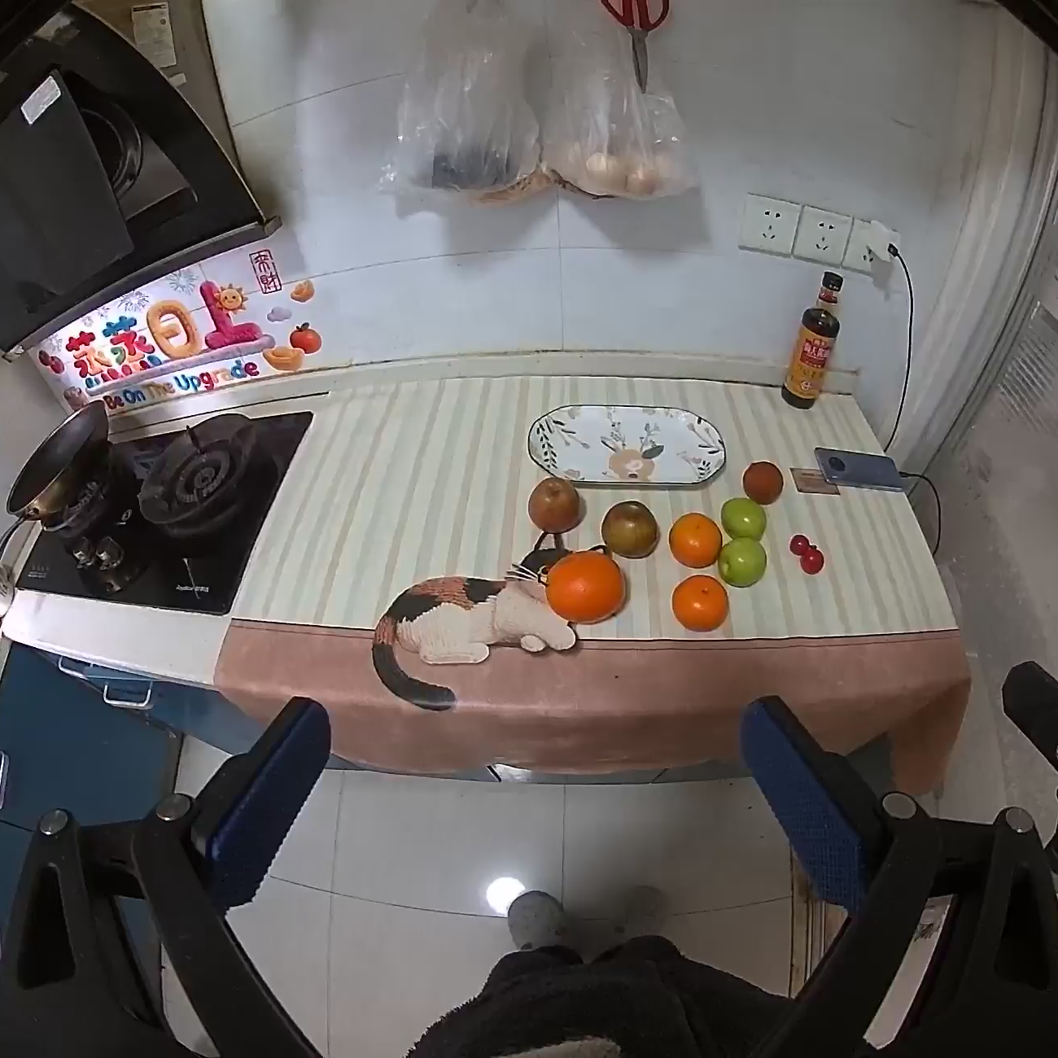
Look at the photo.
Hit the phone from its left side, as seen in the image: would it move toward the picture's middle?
no
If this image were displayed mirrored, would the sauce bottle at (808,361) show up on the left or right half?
left
